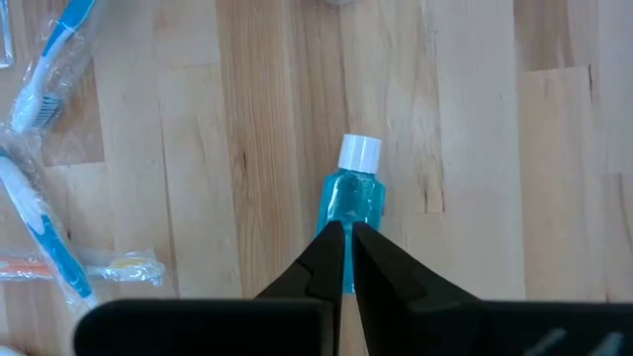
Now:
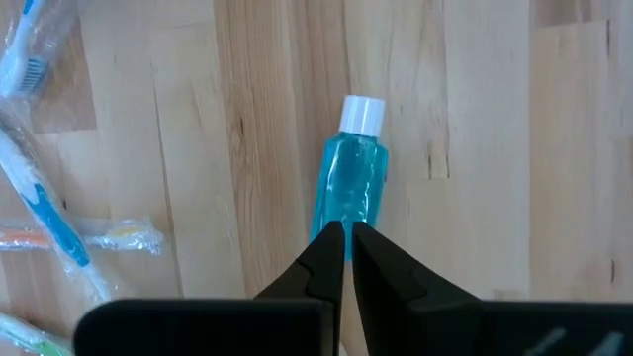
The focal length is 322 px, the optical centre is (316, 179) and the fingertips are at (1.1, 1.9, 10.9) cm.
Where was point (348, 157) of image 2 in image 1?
[347, 193]
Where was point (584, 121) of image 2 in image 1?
[571, 159]
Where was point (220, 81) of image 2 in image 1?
[224, 117]
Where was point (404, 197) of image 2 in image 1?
[401, 230]
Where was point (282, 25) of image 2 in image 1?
[284, 67]
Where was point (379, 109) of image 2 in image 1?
[376, 147]
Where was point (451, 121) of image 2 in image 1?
[445, 158]
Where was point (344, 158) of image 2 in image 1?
[343, 193]
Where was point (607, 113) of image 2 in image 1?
[593, 151]
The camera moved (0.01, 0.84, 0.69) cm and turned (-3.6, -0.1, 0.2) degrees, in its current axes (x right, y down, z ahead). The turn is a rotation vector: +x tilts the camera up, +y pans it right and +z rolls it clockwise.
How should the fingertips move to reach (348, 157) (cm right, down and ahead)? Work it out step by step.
In image 1: (347, 193)
Lens distortion: small
Without the rotation = (347, 193) rotated by (3.6, 0.1, -0.2) degrees = (348, 173)
Disparity in y = 173 - 157 = 16 px
Pixels from centre = 173 - 179 = -6 px
Depth = (focal length · move down - pixels from centre · move ahead) / disparity = (322 · 0.84 - (-6) · 0.69) / 16 = (270.48 - (-4.14)) / 16 = 274.62 / 16 = 17.2 cm
Right of the camera = (x - centre x) · depth / focal length = (348 - 316) · 17.2 / 322 = 1.7 cm
Down from the camera = (y - centre y) · depth / focal length = (157 - 179) · 17.2 / 322 = -1.2 cm
From the fingertips = (right, down, depth) - fingertips = (1.7, -1.2, 17.2) - (1.1, 1.9, 10.9) = (0.6, -3.1, 6.3) cm
Between the fingers? no
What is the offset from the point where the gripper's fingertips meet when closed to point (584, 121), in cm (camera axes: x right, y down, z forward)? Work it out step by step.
In image 1: (571, 159)
Lens distortion: small
Without the rotation = (571, 159) rotated by (3.6, 0.1, -0.2) degrees = (573, 138)
Disparity in y = 138 - 121 = 17 px
Pixels from centre = 138 - 179 = -41 px
Depth = (focal length · move down - pixels from centre · move ahead) / disparity = (322 · 0.84 - (-41) · 0.69) / 17 = (270.48 - (-28.29)) / 17 = 298.77 / 17 = 17.6 cm
Right of the camera = (x - centre x) · depth / focal length = (584 - 316) · 17.6 / 322 = 14.6 cm
Down from the camera = (y - centre y) · depth / focal length = (121 - 179) · 17.6 / 322 = -3.2 cm
From the fingertips = (right, down, depth) - fingertips = (14.6, -3.2, 17.6) - (1.1, 1.9, 10.9) = (13.5, -5.1, 6.7) cm
Between the fingers? no
